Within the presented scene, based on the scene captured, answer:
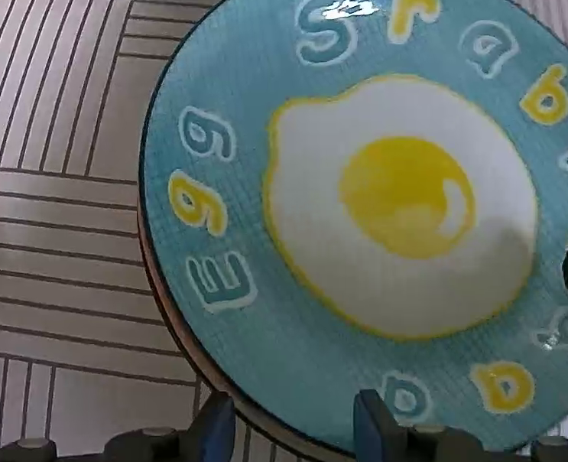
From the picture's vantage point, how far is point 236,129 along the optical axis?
8.44 inches

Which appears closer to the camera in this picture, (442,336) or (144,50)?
(442,336)

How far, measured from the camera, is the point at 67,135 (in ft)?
0.77

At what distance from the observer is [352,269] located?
21.5cm

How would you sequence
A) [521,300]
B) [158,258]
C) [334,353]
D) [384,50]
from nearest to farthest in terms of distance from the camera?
[158,258] → [334,353] → [521,300] → [384,50]

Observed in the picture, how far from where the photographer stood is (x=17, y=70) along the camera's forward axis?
240 millimetres

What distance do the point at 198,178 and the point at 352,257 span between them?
0.06 metres

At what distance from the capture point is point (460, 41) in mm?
240

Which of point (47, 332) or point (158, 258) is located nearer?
point (158, 258)

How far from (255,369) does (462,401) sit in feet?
0.25

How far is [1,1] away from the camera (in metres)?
0.25

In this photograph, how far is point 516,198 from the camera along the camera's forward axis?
23.1 centimetres

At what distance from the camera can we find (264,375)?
176 mm

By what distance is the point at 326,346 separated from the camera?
0.651ft

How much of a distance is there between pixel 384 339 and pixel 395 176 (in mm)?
64

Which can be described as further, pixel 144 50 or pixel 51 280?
pixel 144 50

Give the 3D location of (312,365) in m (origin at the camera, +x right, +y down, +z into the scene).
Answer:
(0.009, 0.044, 0.190)

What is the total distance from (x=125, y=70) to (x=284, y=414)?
165 mm

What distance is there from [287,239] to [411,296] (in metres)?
0.05

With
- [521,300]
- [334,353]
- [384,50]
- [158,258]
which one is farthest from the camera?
[384,50]

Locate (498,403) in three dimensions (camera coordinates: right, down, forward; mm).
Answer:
(76, 60, 191)

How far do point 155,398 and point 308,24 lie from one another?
159 millimetres

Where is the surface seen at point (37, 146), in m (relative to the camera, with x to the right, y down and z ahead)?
(-0.105, -0.038, 0.232)
